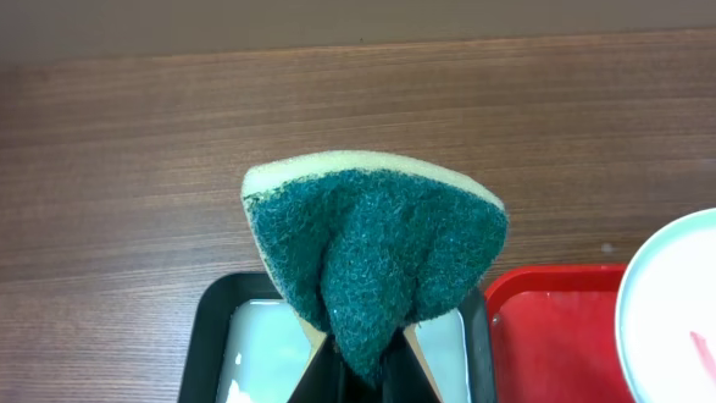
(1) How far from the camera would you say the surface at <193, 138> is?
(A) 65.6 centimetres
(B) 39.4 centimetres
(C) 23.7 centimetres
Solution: (B)
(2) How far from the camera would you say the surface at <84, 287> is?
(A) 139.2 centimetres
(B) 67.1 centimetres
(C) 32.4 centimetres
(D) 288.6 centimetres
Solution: (C)
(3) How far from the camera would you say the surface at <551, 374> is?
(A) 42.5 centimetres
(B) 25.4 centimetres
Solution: (B)
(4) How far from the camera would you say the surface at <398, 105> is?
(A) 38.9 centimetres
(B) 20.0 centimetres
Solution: (A)
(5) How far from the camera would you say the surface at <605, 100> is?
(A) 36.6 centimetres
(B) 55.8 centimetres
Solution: (A)
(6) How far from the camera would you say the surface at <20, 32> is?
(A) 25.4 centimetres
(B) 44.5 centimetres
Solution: (B)
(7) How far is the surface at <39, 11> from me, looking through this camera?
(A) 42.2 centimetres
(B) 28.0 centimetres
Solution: (A)
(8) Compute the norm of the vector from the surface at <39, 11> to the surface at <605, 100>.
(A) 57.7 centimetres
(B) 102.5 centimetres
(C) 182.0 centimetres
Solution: (A)
